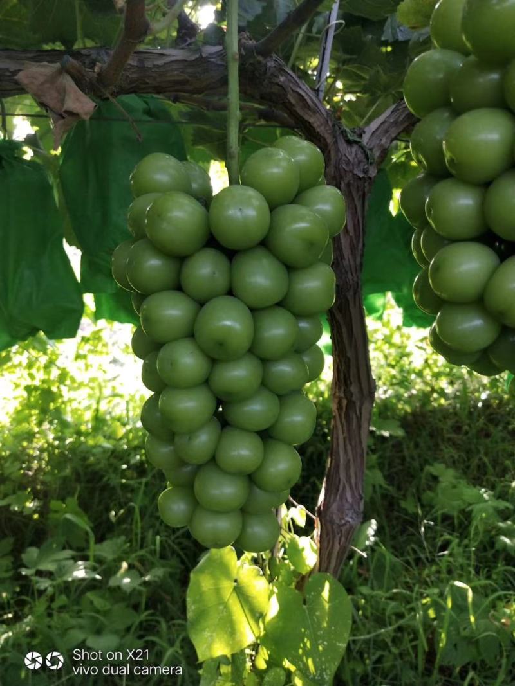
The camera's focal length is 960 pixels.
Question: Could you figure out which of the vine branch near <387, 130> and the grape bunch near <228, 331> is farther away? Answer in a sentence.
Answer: That's the vine branch.

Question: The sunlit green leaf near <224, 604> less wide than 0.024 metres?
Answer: No.

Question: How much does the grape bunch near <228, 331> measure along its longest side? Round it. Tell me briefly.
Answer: Somewhere around 0.20 metres.

